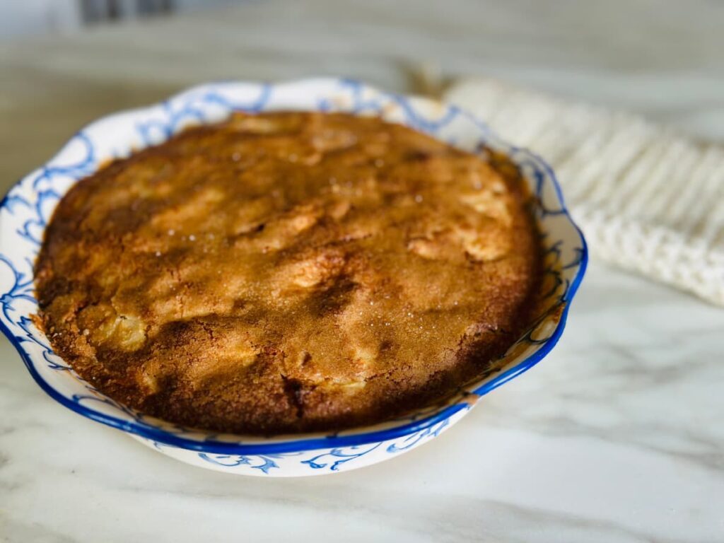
longest extent of the baked cake located at (289,271)	22.5 centimetres.
